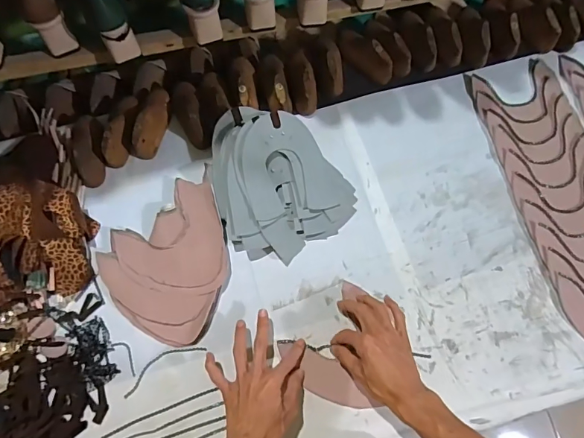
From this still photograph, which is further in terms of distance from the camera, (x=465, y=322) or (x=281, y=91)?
(x=281, y=91)

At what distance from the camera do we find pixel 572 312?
640 millimetres

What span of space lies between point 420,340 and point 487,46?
544 millimetres

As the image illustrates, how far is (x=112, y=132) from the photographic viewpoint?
700 mm

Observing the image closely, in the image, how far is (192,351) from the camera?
625mm

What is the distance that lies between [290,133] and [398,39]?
29.4 cm

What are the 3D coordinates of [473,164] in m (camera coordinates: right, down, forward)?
(0.320, -0.097, 0.731)

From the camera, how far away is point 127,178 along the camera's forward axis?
728mm

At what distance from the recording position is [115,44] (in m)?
0.620

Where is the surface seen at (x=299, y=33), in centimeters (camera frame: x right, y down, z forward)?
(1.7, -43.2, 96.5)

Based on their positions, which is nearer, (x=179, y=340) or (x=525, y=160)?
(x=179, y=340)

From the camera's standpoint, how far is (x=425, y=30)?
2.484 ft

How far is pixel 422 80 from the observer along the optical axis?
779 millimetres

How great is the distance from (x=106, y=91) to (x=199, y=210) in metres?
0.360

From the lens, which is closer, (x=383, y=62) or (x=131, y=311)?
(x=131, y=311)

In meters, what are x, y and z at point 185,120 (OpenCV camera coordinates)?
(-0.186, -0.172, 0.721)

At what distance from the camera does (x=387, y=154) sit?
736 millimetres

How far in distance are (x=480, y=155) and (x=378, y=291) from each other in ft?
1.027

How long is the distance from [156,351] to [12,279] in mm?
239

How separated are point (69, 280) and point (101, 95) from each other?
1.262ft

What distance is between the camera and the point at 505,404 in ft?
1.966
